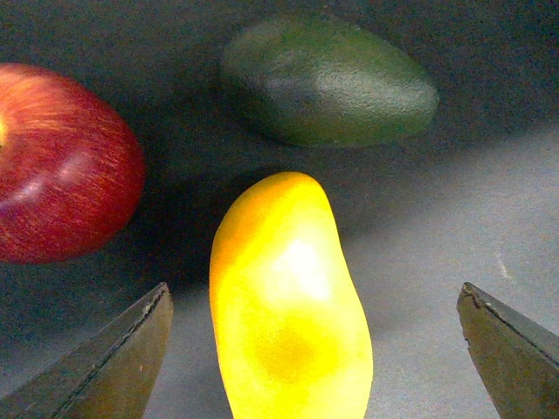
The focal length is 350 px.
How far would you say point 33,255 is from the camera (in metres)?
0.12

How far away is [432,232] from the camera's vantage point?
177 millimetres

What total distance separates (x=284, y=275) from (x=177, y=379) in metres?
0.08

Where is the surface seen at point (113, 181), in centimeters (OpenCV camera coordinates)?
(-6.2, -1.2, 12.9)

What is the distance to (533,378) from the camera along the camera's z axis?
74 mm

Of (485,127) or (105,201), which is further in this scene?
(485,127)

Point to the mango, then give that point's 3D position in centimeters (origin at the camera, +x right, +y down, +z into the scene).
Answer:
(288, 305), at (0.3, 3.2, 12.2)

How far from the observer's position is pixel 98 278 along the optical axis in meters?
0.17

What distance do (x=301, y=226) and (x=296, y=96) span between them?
5.3 centimetres

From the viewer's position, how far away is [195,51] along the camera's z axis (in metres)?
0.19

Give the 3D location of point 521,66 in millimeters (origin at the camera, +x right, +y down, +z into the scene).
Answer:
(135, -82, 192)

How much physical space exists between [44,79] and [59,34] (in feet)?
0.33

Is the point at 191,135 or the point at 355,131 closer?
the point at 355,131

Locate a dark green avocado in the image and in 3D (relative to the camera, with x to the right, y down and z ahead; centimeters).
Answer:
(332,78), at (2.1, -5.3, 13.6)

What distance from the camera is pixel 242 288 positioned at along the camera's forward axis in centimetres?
12.5

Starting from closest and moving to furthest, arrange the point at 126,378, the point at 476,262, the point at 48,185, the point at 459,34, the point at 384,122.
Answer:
the point at 126,378 < the point at 48,185 < the point at 384,122 < the point at 476,262 < the point at 459,34

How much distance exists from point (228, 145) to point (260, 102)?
0.04 metres

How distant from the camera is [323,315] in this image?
0.12m

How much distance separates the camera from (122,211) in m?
0.14
